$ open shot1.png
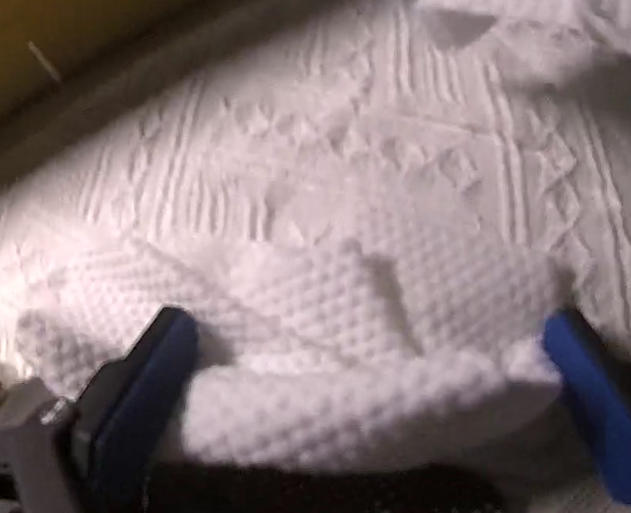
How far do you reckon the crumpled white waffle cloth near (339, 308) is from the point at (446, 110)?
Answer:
It comes to 0.075 m.
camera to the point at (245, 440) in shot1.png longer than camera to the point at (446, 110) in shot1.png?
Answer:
No
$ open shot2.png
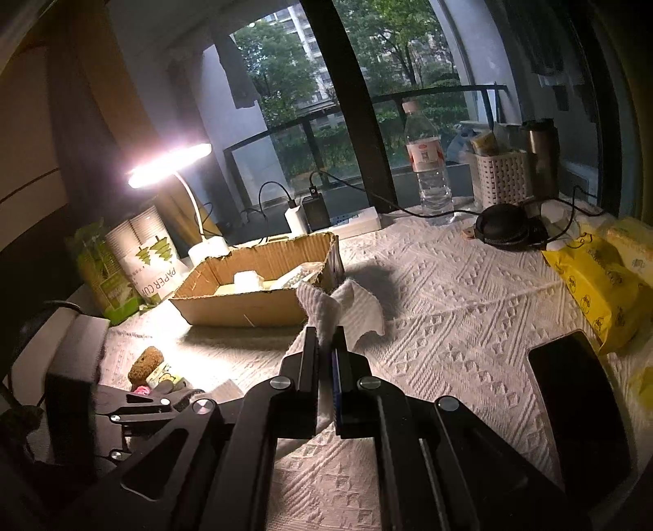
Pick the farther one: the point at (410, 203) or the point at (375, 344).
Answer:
Looks like the point at (410, 203).
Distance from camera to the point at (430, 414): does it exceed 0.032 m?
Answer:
Yes
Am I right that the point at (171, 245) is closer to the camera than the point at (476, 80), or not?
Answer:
Yes
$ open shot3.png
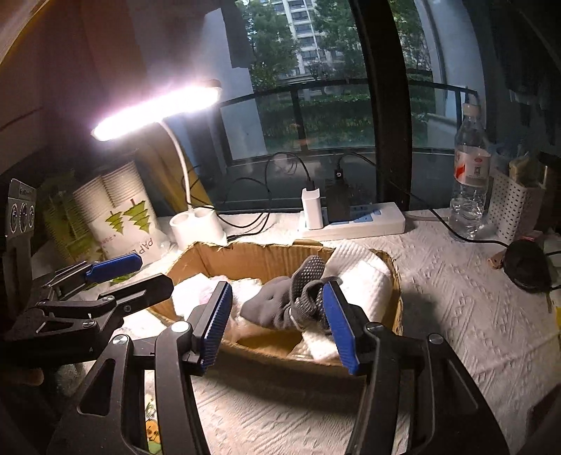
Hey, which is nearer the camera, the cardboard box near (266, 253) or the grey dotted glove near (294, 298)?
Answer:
Should be the grey dotted glove.
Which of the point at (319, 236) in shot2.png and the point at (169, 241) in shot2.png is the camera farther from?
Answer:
The point at (169, 241) in shot2.png is deeper.
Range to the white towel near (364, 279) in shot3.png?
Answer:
0.181 m.
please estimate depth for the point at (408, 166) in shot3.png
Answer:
Roughly 0.378 m.
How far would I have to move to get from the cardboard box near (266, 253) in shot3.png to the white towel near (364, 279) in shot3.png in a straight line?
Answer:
It's about 0.126 m.
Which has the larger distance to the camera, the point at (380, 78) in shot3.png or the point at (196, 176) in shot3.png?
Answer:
The point at (196, 176) in shot3.png is further away.
